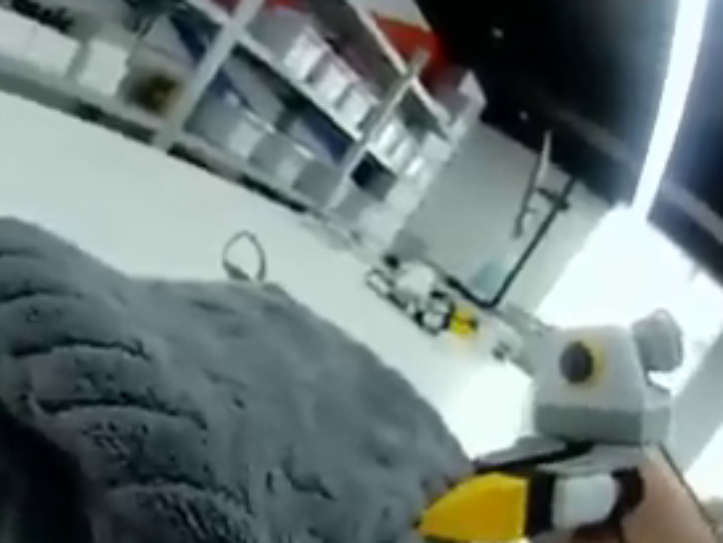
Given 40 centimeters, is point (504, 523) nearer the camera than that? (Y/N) Y
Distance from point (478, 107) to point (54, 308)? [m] 5.771
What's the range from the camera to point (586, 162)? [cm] 561.9
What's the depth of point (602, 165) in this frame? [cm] 550.8
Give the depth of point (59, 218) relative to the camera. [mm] 362
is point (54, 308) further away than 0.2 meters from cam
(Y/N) N
